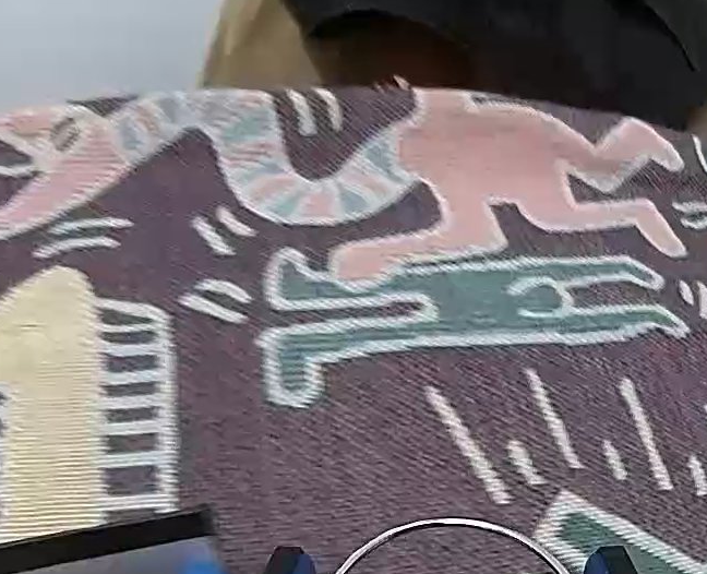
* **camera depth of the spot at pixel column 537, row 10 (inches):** 23
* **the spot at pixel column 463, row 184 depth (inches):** 16
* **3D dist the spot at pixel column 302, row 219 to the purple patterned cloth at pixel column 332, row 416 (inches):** 5
